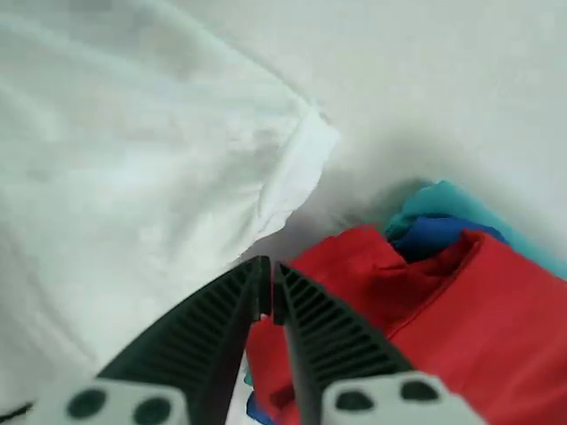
From the look of it, the spot at (162,52) is 0.208 meters from the camera.
Straight-line distance, the spot at (390,55) to the spot at (321,19): 0.042 meters.
Of the spot at (512,218) and the spot at (321,19), the one farther from the camera is the spot at (512,218).
From the look of it, the spot at (390,55) is 0.215 meters from the camera.
The z-distance from the camera to the spot at (312,123) is 0.222 meters.
Measured from the camera, the spot at (464,122) is 0.227 meters away.
The photo places the spot at (433,346) at a depth of 0.178 meters.
